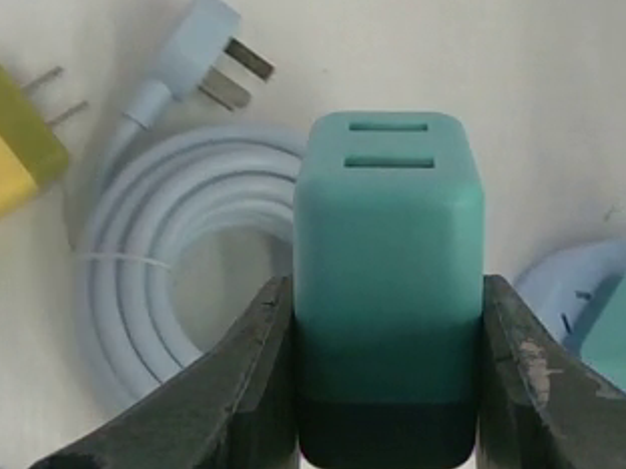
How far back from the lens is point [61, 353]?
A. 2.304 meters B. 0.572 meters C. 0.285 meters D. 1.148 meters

C

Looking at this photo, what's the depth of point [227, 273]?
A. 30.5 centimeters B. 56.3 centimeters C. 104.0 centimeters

A

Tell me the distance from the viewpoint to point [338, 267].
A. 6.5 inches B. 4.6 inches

B

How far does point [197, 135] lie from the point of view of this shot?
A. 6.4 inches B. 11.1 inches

B

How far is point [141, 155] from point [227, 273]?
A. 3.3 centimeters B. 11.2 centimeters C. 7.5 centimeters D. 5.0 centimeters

D

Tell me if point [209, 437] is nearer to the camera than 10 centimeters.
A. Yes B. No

A

